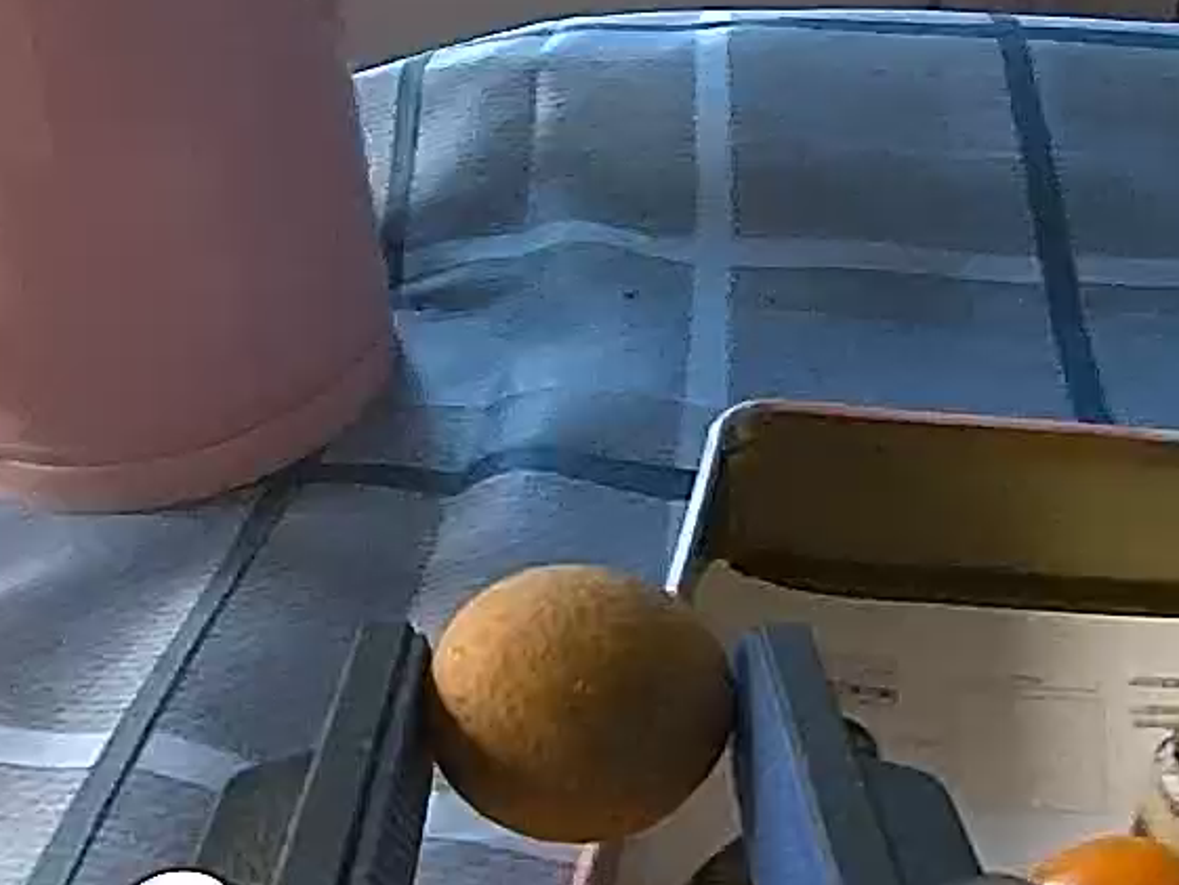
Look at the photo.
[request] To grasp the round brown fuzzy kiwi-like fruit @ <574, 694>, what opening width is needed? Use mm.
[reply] Roughly 26 mm.
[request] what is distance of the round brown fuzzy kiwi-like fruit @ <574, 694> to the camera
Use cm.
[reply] 11 cm from the camera.
